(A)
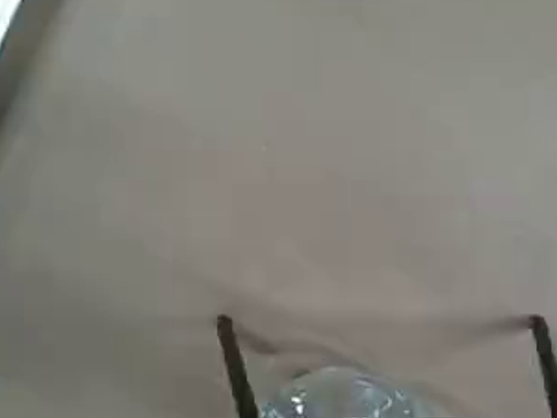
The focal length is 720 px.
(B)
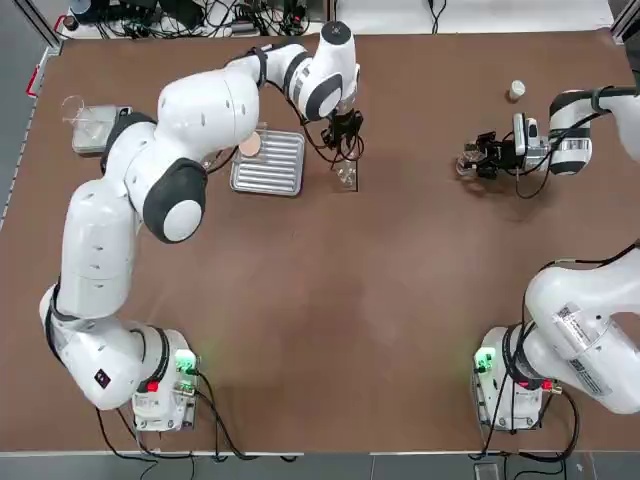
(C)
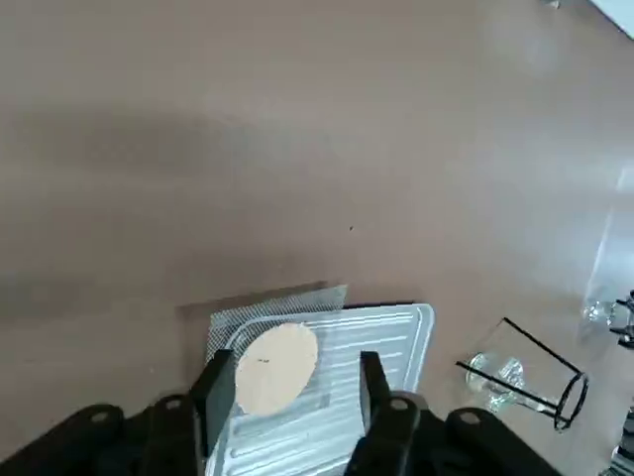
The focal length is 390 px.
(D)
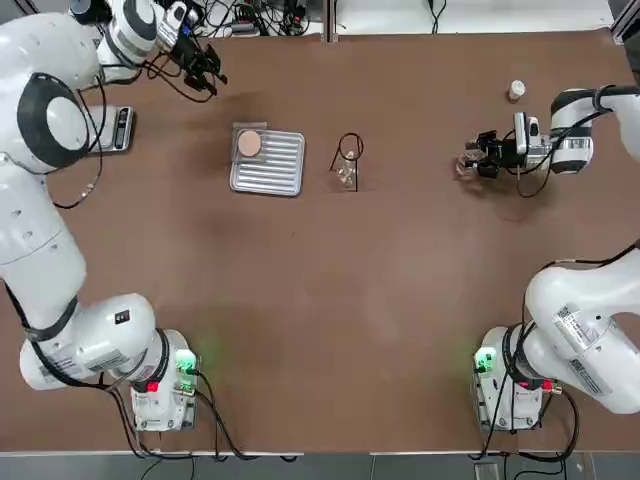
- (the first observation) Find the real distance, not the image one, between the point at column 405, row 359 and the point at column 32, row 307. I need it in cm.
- 13.8 centimetres
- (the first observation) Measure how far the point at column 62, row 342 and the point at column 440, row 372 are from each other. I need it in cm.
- 14.1 centimetres
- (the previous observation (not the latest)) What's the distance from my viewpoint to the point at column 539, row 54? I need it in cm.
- 45.8 centimetres
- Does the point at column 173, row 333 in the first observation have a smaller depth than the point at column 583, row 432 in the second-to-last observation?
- yep
